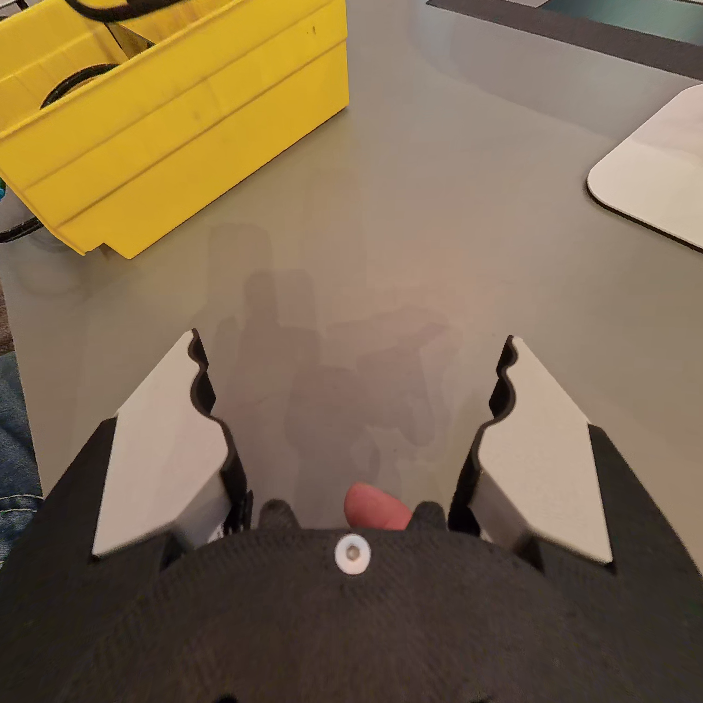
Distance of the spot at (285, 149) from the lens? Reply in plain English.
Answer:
Its depth is about 0.293 m.
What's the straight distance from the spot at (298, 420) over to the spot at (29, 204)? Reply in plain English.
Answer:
Roughly 0.218 m in a straight line.
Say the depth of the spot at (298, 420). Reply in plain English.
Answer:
Somewhere near 0.178 m.
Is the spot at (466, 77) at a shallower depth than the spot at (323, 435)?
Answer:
No
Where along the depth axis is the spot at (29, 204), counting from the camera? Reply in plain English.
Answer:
Estimated at 0.186 m.
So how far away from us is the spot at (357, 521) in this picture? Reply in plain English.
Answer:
Close to 0.126 m.
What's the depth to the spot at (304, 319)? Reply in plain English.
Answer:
Estimated at 0.207 m.
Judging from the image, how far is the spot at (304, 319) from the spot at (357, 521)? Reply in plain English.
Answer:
Just about 0.130 m.
